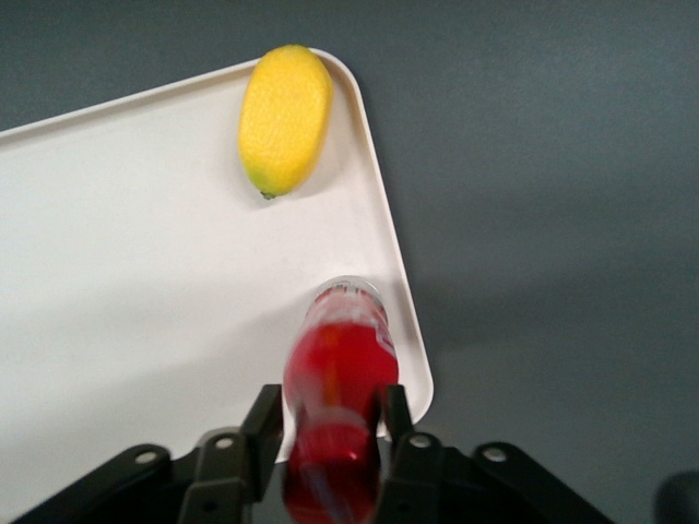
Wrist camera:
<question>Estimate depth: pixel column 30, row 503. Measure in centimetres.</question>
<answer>31.6</answer>
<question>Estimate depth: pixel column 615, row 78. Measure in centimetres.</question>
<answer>27.0</answer>
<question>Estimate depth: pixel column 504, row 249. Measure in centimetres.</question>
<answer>29.0</answer>
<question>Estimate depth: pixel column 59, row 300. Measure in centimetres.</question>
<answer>28.6</answer>
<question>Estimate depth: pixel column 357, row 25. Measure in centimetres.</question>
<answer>25.9</answer>
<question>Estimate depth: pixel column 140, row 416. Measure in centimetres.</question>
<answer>30.4</answer>
